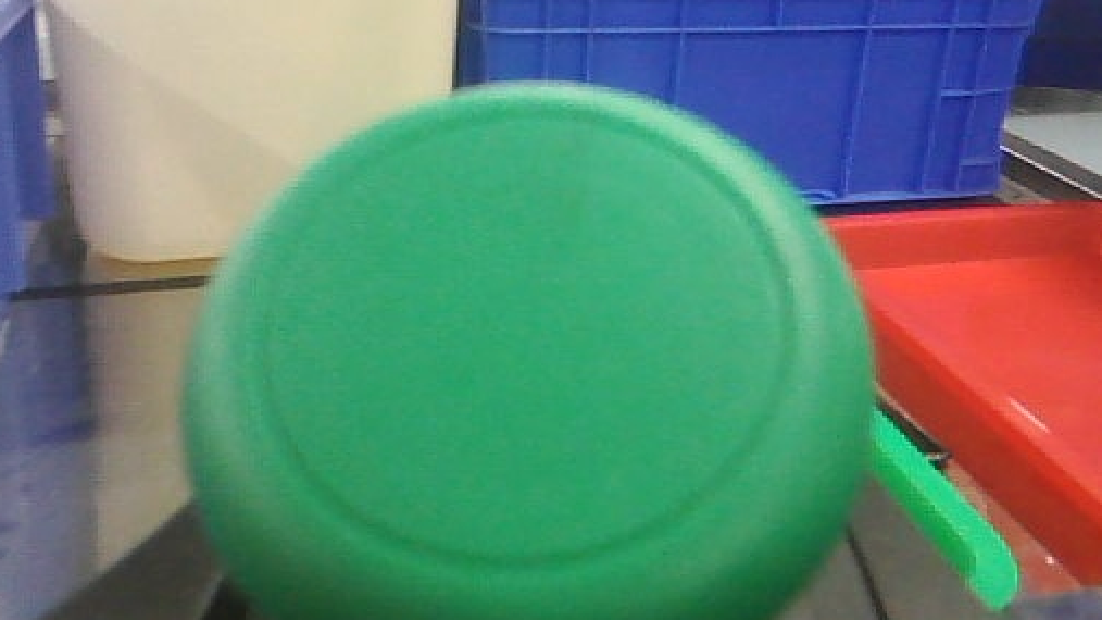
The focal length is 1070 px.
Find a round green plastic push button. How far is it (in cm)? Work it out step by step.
Location: (529, 386)
Opposite edges: (185, 400), (870, 400)
Apparent size = 870 − 185 = 685 px
Physical size ≈ 4.4 cm
Distance from the camera = focal length × physical size / apparent size = 1070 × 4.4 / 685 = 6.9 cm
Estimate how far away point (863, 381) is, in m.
0.071
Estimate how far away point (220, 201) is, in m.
0.639
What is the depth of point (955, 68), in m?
0.770
